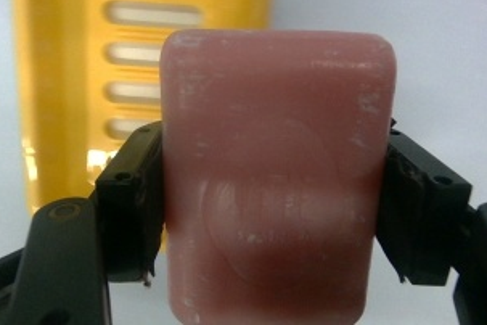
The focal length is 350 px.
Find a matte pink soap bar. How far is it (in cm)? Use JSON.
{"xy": [280, 181], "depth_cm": 6.9}
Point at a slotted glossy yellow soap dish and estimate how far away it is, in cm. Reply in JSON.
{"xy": [139, 12], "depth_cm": 15.1}
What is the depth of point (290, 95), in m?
0.065
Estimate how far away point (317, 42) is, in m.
0.067
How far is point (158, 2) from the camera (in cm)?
14.9
